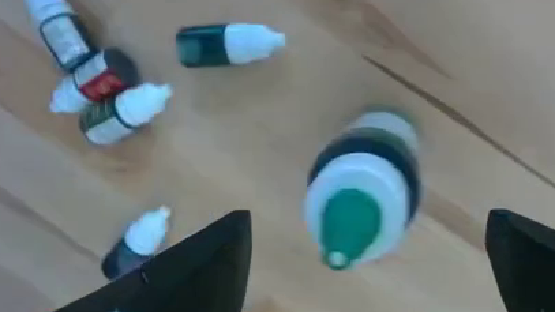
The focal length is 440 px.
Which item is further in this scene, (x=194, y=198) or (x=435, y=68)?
(x=194, y=198)

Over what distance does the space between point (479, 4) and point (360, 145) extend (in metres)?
0.099

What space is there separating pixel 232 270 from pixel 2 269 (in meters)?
0.263

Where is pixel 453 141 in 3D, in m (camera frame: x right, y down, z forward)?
(0.080, -0.007, 0.193)

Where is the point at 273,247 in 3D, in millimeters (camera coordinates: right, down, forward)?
(-1, 47, 233)

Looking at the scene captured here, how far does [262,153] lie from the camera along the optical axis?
223 mm

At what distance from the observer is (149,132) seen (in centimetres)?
24.0

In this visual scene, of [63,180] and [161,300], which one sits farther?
[63,180]

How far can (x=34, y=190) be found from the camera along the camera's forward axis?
272 mm

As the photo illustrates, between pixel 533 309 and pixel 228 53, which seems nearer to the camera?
pixel 533 309

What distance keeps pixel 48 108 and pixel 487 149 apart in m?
0.227

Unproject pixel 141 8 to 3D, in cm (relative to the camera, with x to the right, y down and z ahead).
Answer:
(-6.5, -7.2, 22.7)

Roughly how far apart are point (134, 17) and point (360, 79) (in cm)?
11.6

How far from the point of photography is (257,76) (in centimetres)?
21.5

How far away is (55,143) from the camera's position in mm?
260

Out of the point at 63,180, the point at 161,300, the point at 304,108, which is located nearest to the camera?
the point at 161,300

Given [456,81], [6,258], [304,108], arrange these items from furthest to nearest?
1. [6,258]
2. [304,108]
3. [456,81]

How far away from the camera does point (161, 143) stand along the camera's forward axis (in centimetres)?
23.9

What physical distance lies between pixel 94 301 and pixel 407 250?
17.1 centimetres

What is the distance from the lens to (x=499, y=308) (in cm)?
20.2

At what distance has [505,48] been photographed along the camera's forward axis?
7.00 inches

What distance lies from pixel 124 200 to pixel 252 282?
8.3 cm

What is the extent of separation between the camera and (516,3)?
17.3 cm
